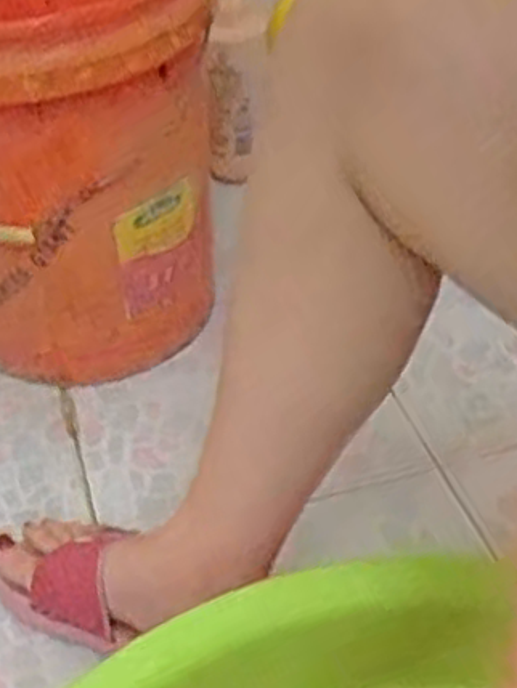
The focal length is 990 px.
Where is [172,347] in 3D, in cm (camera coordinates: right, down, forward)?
(-8.9, 0.4, 101.5)

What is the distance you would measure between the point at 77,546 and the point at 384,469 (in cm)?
28.3

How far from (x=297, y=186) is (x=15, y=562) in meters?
0.389

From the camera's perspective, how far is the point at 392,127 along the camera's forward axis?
1.705 ft

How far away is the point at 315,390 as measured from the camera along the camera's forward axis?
1.885ft

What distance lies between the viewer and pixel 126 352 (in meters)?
0.984

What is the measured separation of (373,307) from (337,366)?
0.040m

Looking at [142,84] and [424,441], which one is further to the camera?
[424,441]

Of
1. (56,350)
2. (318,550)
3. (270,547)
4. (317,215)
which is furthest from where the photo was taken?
(56,350)

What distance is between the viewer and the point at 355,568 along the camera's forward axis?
0.532 m

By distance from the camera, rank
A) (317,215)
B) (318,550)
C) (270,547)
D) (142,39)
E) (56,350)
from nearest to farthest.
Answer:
(317,215), (270,547), (142,39), (318,550), (56,350)

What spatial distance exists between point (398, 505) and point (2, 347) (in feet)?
1.299

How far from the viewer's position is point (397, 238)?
543mm

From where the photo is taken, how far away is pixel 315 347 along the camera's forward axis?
0.562 metres

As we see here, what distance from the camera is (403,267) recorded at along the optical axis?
55.2 cm

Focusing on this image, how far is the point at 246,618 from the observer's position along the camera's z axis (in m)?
0.515

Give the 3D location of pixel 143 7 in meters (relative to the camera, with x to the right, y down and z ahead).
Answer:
(-0.087, -0.252, 0.744)

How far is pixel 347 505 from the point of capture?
0.853m

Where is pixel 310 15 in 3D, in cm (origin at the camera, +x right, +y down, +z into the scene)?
(2.8, -18.0, 55.2)

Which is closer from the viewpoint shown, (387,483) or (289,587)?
(289,587)

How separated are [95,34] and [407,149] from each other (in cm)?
30.7

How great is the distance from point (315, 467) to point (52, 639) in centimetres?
26.5
